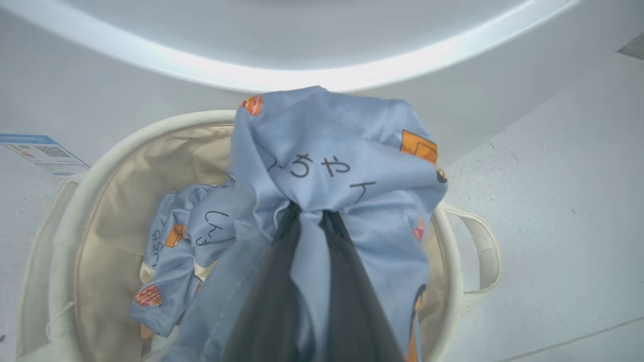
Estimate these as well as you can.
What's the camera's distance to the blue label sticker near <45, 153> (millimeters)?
264
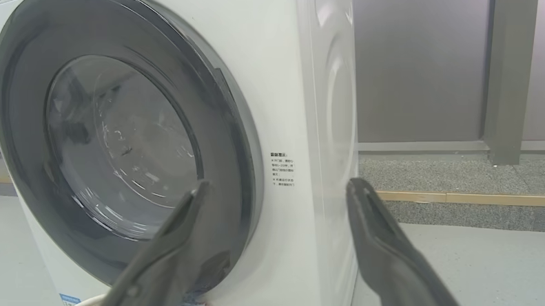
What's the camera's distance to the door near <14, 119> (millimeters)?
557
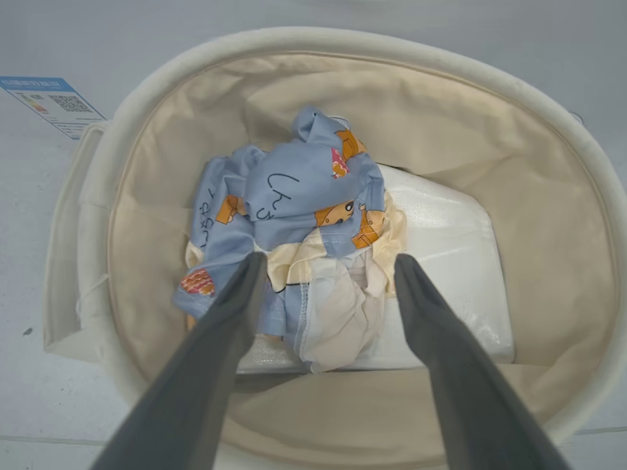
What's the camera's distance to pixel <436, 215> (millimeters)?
272
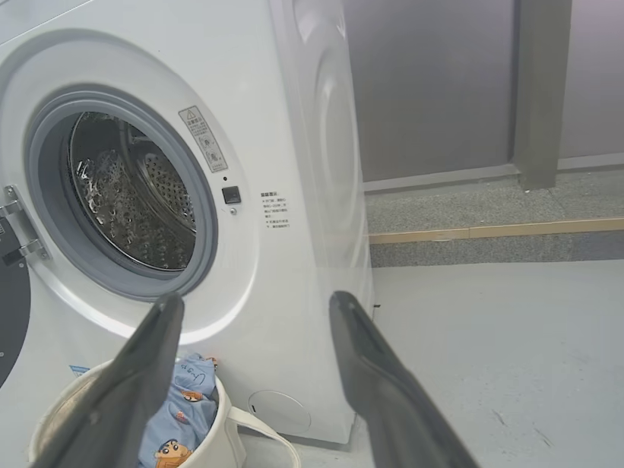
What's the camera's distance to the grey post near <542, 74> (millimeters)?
1092
